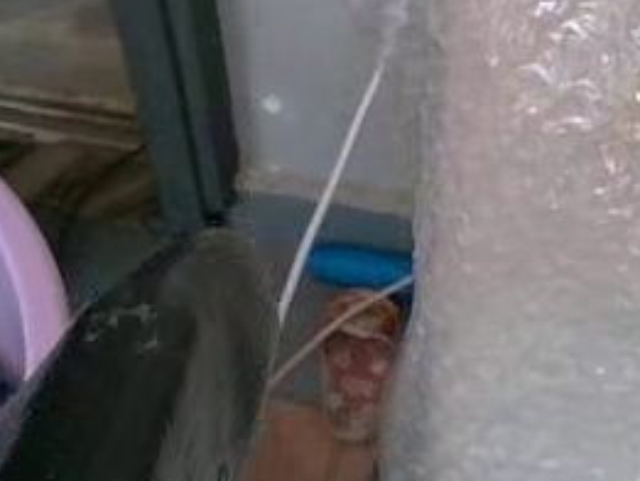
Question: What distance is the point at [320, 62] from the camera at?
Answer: 36.6 inches.

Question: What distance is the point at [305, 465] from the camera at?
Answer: 36.9 inches.

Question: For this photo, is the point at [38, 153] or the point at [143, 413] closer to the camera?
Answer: The point at [143, 413].

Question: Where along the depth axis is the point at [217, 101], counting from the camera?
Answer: 37.8 inches.

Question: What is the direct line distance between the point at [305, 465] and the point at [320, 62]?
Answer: 14.7 inches.

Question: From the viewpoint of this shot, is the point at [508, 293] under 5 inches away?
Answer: No.

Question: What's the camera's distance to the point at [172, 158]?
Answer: 39.0 inches.

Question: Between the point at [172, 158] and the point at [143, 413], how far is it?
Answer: 36.8 inches.

